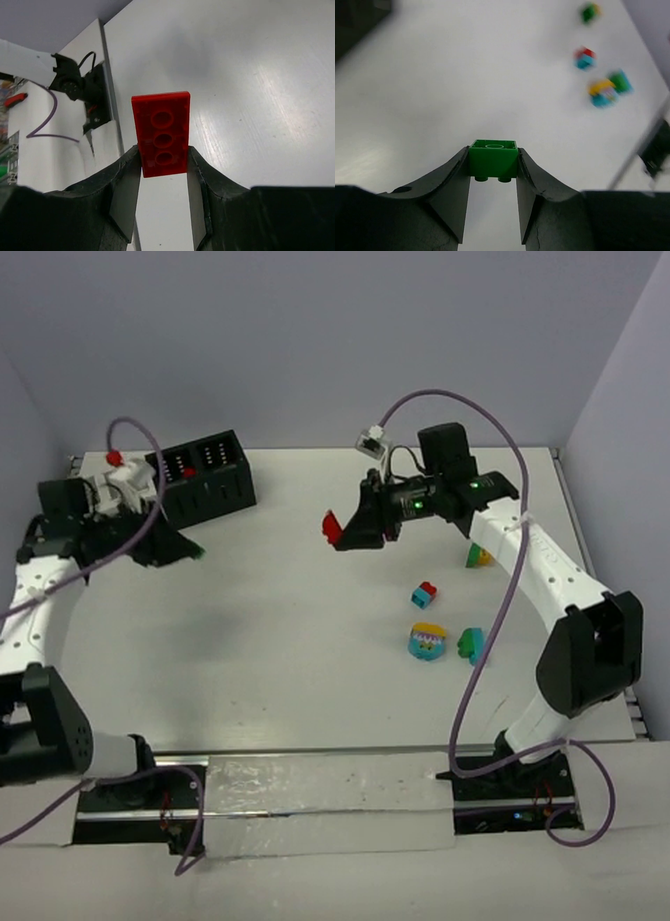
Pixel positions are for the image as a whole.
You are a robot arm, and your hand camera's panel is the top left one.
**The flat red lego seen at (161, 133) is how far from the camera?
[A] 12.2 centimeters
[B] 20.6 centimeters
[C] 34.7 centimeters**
A

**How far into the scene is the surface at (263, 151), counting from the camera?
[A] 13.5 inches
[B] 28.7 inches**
A

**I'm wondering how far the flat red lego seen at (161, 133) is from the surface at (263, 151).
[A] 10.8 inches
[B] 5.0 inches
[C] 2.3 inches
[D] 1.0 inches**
A

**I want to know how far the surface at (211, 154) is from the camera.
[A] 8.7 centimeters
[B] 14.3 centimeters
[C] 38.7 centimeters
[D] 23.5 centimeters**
C

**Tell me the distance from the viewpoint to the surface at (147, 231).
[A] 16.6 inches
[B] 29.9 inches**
A

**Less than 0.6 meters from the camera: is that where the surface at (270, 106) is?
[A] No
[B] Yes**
B

